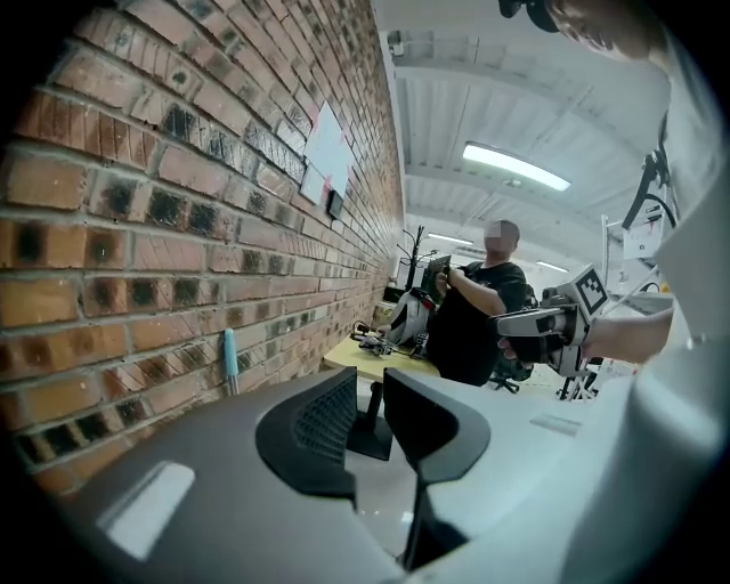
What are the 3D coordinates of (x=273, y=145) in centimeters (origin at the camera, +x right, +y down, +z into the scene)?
(-20.3, -30.5, 28.1)

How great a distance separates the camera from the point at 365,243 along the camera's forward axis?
1139mm

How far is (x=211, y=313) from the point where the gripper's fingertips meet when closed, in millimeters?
330

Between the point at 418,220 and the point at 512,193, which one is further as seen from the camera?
the point at 418,220

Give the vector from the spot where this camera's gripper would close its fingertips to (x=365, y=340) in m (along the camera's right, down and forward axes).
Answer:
(-0.018, 0.247, 0.819)

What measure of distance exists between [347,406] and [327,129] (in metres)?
0.67

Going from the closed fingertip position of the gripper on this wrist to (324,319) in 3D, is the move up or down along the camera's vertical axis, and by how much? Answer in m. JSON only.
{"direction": "down", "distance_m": 0.099}

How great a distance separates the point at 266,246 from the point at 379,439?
142.2cm

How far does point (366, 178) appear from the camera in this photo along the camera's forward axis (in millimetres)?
871

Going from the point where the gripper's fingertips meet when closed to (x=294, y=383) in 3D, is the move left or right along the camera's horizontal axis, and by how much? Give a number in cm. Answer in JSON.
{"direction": "left", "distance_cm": 4.8}

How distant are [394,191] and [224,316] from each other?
75.15 inches

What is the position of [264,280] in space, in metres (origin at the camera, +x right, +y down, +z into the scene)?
(-0.246, -0.016, 0.375)

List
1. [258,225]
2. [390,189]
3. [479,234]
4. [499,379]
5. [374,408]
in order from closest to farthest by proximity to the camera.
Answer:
[258,225] < [374,408] < [390,189] < [499,379] < [479,234]

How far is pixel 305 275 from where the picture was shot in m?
0.54

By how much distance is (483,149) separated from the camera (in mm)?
1153

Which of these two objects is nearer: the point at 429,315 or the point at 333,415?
the point at 333,415

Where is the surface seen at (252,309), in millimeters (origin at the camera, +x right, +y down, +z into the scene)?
(-266, 54, 355)

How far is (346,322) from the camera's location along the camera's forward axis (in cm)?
108.9

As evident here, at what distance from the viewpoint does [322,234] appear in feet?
1.92

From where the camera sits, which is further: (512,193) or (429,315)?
(512,193)

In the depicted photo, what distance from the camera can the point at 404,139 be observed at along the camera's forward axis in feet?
5.81

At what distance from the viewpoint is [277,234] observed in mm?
383

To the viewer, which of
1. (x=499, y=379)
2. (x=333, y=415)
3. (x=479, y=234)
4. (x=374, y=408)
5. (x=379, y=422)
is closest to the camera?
(x=333, y=415)

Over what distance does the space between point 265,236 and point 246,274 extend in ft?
0.31

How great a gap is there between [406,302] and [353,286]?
0.38 m

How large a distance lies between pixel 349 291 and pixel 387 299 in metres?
1.70

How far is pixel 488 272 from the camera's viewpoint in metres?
0.77
